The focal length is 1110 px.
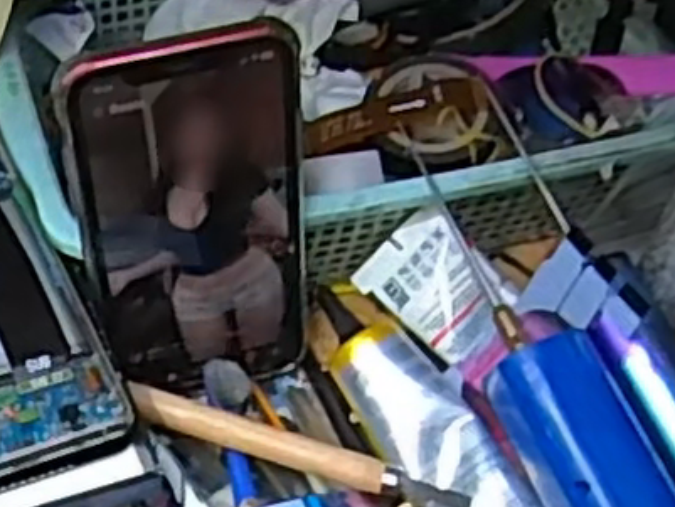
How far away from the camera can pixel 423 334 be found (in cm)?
43.1

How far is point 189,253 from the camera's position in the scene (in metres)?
0.379

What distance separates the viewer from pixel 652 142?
430 mm

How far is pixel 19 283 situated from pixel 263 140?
3.81 inches

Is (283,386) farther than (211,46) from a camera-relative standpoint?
Yes

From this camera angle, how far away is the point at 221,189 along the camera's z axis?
365 millimetres

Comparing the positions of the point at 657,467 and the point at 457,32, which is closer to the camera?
the point at 657,467

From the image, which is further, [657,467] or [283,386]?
[283,386]

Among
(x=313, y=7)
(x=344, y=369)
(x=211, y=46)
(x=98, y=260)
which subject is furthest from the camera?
(x=313, y=7)

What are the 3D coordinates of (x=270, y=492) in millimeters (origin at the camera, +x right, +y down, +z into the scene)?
(-24, 83, 390)

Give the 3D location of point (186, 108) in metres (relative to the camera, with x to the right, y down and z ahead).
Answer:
(-0.047, -0.045, 0.341)

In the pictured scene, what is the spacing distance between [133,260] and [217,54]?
0.263 ft

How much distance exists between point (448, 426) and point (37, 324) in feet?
0.478

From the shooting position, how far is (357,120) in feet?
1.512

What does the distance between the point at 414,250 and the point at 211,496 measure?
123 mm

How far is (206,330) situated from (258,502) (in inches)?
2.54

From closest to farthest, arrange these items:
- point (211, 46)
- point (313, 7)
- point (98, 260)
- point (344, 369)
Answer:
1. point (211, 46)
2. point (98, 260)
3. point (344, 369)
4. point (313, 7)

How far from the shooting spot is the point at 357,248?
444mm

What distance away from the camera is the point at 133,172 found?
1.146 ft

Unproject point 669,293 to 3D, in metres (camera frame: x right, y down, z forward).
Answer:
(0.112, 0.013, 0.398)

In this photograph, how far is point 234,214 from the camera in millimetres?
376

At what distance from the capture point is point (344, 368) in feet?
1.345

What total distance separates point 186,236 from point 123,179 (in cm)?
3.4
